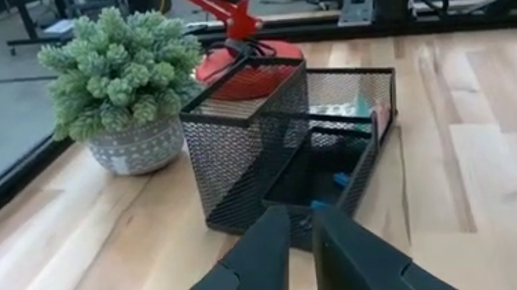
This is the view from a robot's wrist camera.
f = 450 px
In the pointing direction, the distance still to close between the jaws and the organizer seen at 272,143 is 0.215 m.
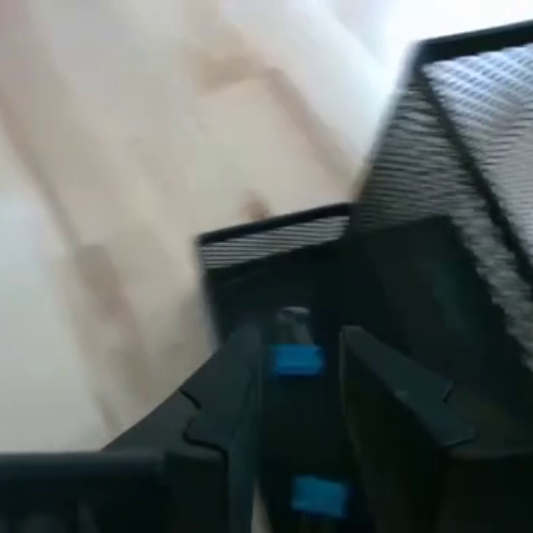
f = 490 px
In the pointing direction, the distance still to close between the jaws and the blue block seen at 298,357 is 0.050 m.
